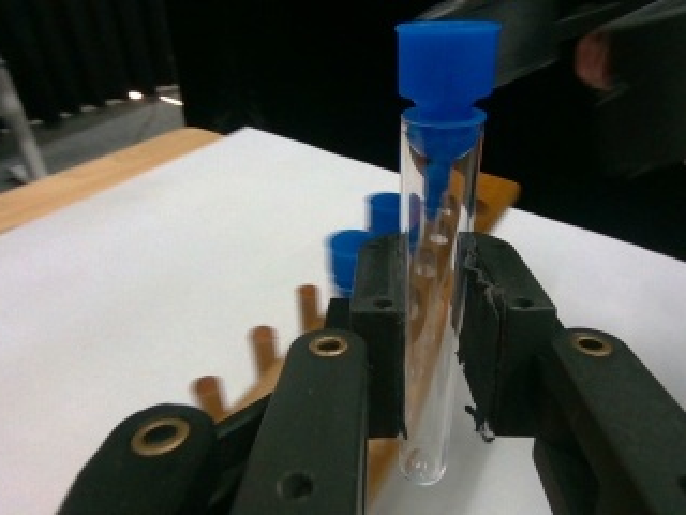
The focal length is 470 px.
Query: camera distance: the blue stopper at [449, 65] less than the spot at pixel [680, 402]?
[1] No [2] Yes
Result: [2] Yes
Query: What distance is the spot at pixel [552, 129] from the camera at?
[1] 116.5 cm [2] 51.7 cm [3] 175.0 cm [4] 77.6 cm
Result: [4] 77.6 cm
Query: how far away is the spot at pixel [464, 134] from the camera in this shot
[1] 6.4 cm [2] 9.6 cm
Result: [1] 6.4 cm
